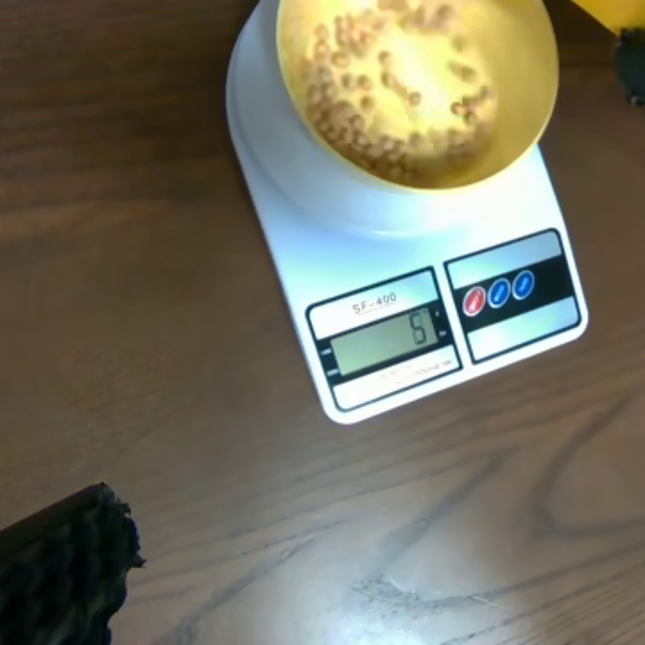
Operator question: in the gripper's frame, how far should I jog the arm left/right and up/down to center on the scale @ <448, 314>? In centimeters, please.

2.0 cm to the right / 5.5 cm down.

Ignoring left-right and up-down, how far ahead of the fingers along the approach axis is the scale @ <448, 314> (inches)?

7.8 in.

